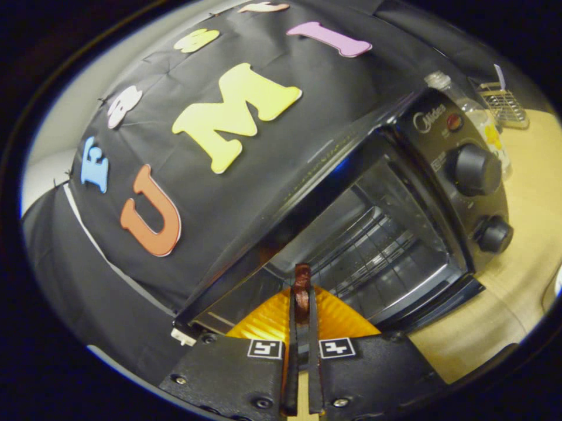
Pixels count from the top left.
The point at (158,290) is at a depth of 64.0 centimeters.
Looking at the point at (300,316) and the point at (263,79), what sits nearer the lens is the point at (300,316).
The actual distance between the point at (300,316) and the point at (158,290) is close to 84.9 centimeters.
